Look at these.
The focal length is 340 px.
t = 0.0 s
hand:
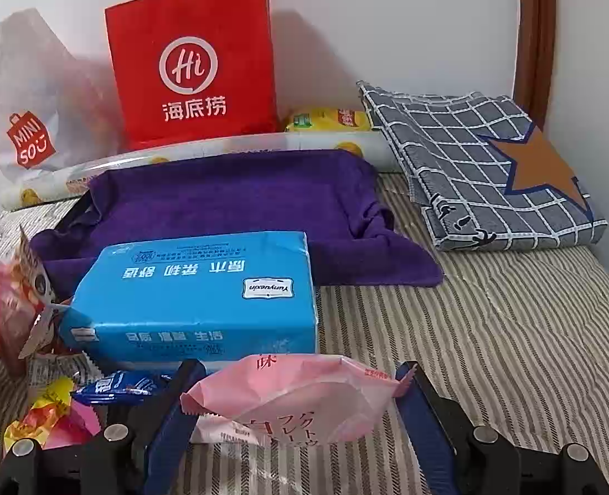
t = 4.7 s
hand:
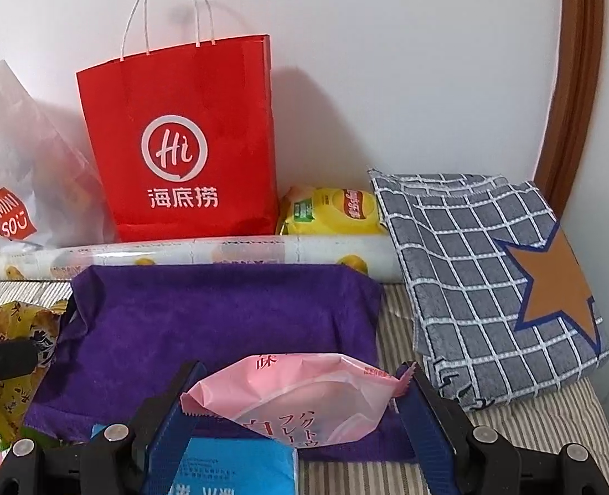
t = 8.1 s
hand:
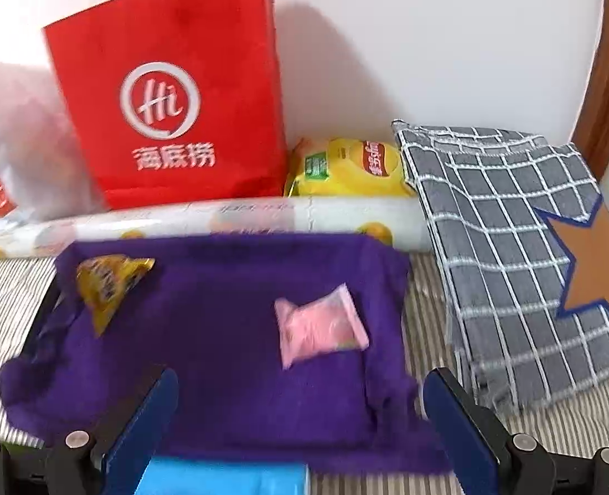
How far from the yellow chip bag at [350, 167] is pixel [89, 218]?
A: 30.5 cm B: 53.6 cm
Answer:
A
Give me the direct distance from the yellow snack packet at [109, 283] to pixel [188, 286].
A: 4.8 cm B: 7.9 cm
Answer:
B
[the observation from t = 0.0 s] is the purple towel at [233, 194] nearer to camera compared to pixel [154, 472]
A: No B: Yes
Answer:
A
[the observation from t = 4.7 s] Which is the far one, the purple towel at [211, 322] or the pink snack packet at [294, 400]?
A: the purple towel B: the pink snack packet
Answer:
A
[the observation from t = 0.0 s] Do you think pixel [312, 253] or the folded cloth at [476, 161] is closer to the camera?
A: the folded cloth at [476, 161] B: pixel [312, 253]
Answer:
B
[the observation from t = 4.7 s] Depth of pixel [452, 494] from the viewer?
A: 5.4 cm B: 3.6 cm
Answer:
A
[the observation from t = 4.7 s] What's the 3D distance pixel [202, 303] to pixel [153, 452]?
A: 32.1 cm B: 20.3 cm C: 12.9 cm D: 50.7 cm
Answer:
A
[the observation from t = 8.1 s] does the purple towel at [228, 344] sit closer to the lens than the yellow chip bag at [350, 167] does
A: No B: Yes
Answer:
B
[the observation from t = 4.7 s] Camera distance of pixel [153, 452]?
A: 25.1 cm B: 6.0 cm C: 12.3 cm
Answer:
B
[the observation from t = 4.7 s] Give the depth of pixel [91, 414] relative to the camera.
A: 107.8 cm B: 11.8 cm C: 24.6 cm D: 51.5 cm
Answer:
C
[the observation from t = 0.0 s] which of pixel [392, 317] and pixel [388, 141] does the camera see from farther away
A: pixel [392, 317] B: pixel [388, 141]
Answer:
B
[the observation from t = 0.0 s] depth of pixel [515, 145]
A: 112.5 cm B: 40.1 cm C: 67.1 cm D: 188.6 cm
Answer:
B
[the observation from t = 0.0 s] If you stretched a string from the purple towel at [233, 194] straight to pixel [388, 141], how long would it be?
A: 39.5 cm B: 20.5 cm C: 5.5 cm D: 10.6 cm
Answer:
B
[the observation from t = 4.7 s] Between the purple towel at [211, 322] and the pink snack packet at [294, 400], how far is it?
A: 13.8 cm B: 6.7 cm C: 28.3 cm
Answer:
C
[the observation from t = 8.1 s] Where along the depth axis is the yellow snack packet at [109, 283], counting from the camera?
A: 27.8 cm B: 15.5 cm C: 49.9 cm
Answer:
A
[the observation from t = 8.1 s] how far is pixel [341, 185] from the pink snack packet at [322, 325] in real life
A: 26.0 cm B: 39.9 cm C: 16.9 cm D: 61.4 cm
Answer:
C
